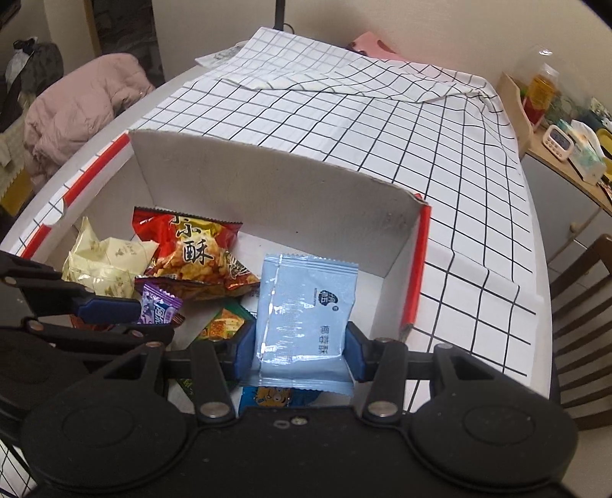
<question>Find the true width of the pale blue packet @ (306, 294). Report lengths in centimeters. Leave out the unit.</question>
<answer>4.5</answer>
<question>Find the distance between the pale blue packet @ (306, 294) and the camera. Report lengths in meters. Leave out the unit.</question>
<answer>0.150</answer>
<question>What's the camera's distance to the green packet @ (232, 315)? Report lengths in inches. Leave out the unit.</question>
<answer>8.7</answer>
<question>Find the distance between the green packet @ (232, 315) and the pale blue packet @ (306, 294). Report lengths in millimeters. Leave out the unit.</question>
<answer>94</answer>
